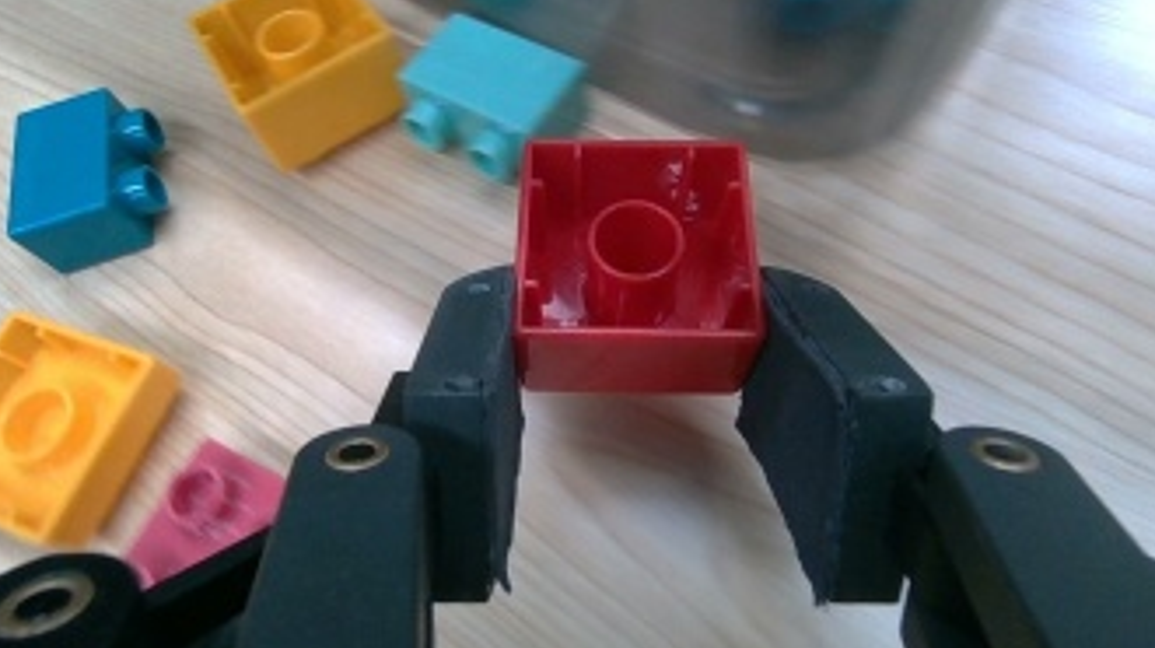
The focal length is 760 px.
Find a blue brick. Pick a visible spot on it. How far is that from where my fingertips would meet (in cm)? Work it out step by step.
Where the fingertips would meet: at (632, 327), depth ≈ 11.2 cm
Blue brick: at (85, 201), depth ≈ 14.1 cm
Ahead = object depth − fingertip depth = 14.1 − 11.2 = 2.9 cm
Right of the fingertips ≈ -10.0 cm
Down from the fingertips ≈ -2.2 cm
Distance = √(ahead² + right² + down²) = √(2.9² + (-10.0)² + (-2.2)²) = 10.6 cm
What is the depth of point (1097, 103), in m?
0.142
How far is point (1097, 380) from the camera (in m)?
0.119
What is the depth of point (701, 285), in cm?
9.5
